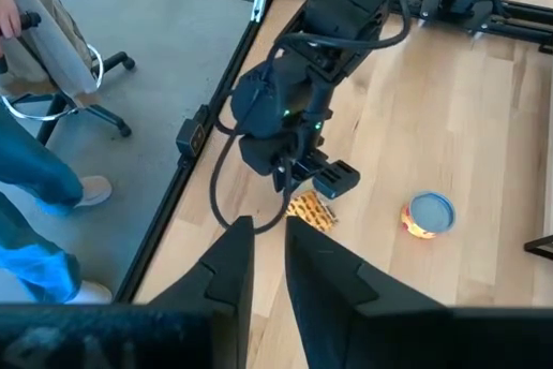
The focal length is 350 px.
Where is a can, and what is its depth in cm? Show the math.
Location: (429, 209)
Opposite edges: (411, 233), (446, 198)
Apparent size = sqrt((446 - 411)**2 + (233 - 198)**2) = 49 px
Actual size ~ 7.3 cm
Depth = focal length * actual size / apparent size = 350 * 7.3 / 49 = 52.1 cm
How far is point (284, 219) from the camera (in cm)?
53.8
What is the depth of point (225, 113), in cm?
63.3
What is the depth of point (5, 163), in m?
0.99
